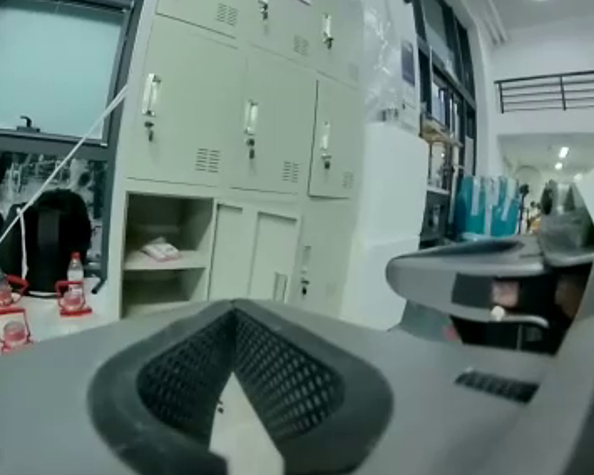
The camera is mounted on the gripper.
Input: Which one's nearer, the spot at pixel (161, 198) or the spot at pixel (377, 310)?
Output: The spot at pixel (161, 198)
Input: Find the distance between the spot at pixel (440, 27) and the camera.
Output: ~337.6 cm
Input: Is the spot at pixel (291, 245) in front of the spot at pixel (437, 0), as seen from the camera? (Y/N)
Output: Y
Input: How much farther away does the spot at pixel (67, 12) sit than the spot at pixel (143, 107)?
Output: ~11.7 cm
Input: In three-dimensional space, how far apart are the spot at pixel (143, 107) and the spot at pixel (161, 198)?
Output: ~50.8 cm
